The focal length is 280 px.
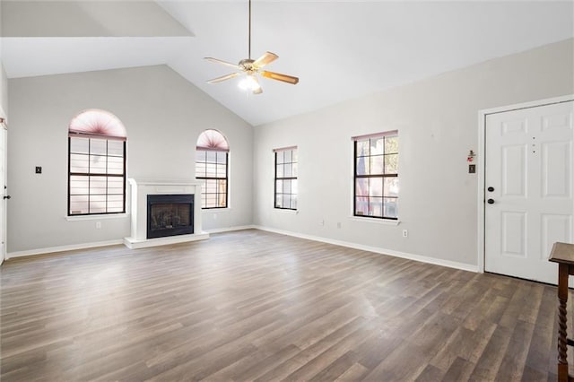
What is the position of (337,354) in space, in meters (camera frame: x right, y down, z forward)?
(0.35, 1.12, 1.93)

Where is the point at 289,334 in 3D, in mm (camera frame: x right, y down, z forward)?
(18, 1122, 2205)

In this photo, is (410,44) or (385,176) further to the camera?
(385,176)

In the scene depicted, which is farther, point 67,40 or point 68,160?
point 68,160

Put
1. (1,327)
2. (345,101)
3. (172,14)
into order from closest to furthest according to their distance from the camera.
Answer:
(1,327)
(172,14)
(345,101)

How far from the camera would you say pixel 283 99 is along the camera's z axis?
19.9 feet

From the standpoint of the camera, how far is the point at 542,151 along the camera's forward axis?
336 centimetres

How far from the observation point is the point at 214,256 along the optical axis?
15.3 feet

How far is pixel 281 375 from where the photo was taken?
1.71 m

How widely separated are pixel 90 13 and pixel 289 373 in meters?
4.84

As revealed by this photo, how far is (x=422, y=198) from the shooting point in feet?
14.3

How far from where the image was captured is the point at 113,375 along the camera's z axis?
1705 millimetres

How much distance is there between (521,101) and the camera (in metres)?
3.48

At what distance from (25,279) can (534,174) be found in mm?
6343

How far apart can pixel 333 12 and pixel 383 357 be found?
3840 mm

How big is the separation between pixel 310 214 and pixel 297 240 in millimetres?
646

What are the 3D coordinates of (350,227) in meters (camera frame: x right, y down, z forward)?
(1.21, 0.69, 5.38)

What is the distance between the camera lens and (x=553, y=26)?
309cm

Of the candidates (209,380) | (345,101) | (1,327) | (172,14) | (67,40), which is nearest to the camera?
(209,380)

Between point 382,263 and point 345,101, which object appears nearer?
point 382,263

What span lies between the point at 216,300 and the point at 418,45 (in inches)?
159

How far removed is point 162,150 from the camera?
606 cm

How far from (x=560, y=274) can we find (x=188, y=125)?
6.48m
